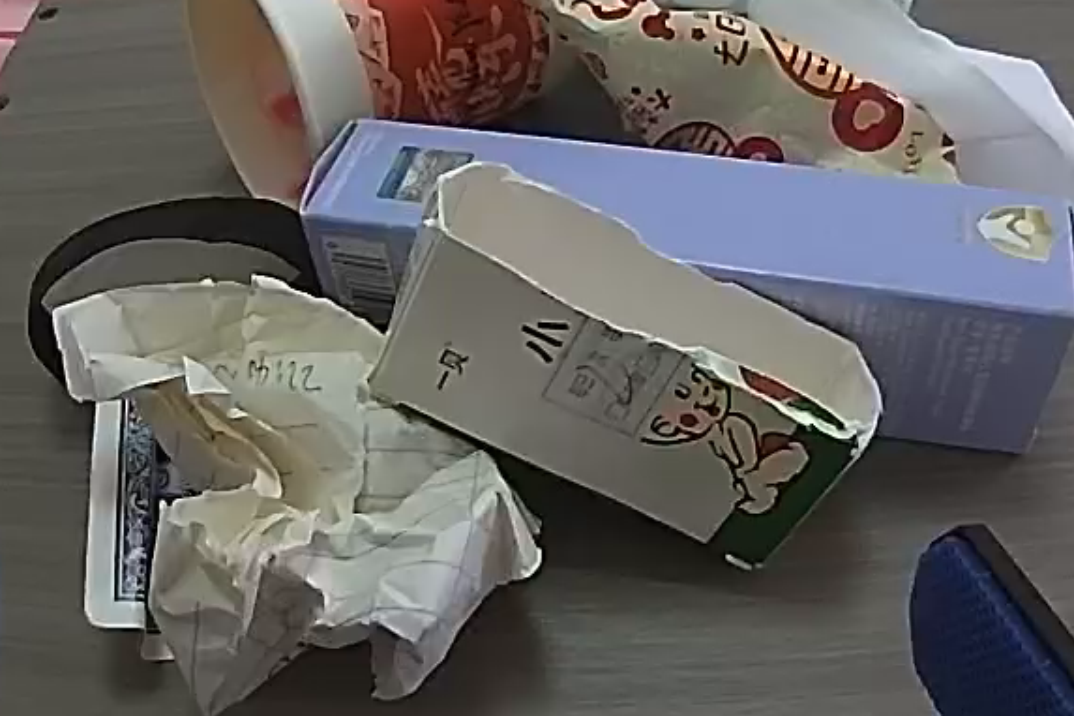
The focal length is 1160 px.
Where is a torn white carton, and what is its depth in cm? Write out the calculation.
Position in the image: (640, 398)
Endpoints: (407, 264), (846, 472)
Apparent span = √((846 - 407)² + (472 - 264)²) = 486 px
Actual span ≈ 8.1 cm
Depth = focal length × actual span / apparent span = 1160 × 8.1 / 486 = 19.3 cm
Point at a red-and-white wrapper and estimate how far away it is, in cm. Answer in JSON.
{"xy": [750, 77], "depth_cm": 23.1}
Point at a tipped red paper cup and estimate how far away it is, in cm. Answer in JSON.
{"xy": [360, 62], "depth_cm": 24.8}
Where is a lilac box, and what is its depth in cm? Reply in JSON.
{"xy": [827, 285], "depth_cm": 19.6}
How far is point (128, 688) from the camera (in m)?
0.202
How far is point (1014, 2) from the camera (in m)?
0.316
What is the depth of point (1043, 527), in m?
0.198
